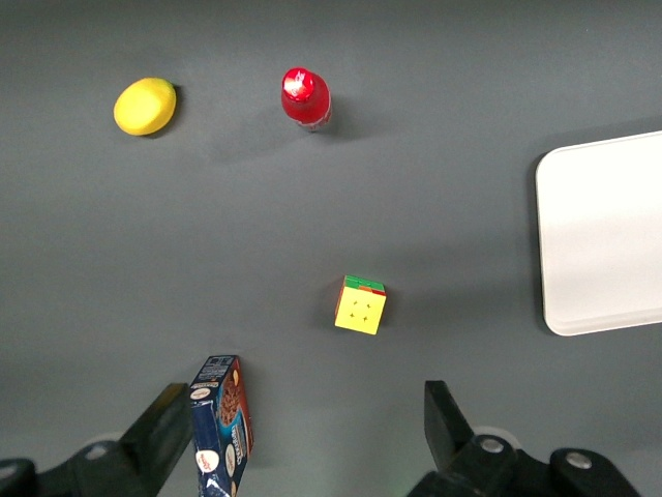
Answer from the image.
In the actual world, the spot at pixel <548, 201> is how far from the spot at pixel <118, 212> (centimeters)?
58.2 cm

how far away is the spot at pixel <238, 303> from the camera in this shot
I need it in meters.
0.576 m

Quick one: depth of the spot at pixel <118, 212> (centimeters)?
54.3 cm

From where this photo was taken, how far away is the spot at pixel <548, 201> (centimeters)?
53.7 cm

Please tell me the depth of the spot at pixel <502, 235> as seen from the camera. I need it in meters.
0.553 m

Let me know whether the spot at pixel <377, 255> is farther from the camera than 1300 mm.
no

